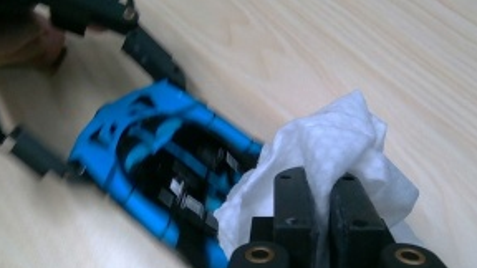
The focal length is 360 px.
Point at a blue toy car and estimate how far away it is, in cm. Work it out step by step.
Position in the image: (164, 156)
Edge pixels: (136, 219), (221, 119)
Size in the image = √((221 − 136)² + (219 − 119)²) = 131 px
Real size ≈ 6.2 cm
Depth = focal length × real size / size in the image = 360 × 6.2 / 131 = 17.0 cm
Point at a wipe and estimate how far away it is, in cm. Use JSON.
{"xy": [330, 141], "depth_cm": 9.7}
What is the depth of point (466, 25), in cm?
22.8
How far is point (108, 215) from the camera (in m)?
0.184
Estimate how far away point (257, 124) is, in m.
0.204
